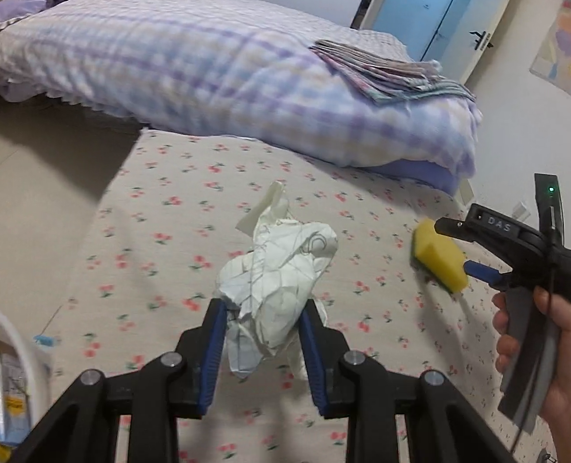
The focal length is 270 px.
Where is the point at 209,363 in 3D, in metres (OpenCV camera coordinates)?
(-0.022, 0.039, 0.071)

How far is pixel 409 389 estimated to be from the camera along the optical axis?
0.064 meters

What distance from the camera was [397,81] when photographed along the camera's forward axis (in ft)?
0.975

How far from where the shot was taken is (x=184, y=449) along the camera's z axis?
0.410 feet

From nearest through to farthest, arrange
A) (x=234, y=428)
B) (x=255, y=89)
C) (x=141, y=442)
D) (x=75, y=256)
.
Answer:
(x=141, y=442)
(x=234, y=428)
(x=255, y=89)
(x=75, y=256)

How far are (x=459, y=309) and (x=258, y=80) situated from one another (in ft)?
1.348

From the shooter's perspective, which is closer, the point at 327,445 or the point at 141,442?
the point at 141,442

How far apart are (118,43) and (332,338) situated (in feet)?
1.863

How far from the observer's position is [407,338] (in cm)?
23.6

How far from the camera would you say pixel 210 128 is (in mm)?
384

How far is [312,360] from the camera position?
79 millimetres

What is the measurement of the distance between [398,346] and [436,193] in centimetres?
26.5

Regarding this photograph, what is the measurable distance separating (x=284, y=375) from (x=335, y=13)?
2292mm

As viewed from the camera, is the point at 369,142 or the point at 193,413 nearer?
the point at 193,413

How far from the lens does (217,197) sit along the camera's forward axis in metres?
0.265

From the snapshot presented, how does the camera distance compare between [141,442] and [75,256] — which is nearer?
[141,442]

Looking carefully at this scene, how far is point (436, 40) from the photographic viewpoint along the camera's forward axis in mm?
2644

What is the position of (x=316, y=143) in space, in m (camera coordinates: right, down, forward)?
(0.041, -0.113, 0.338)

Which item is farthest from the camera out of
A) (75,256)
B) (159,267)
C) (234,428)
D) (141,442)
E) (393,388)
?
(75,256)

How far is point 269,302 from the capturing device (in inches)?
4.26

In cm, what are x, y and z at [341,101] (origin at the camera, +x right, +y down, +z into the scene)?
(7.3, -16.4, 31.4)

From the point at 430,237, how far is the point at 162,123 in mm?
438

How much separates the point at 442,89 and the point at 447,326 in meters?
0.316
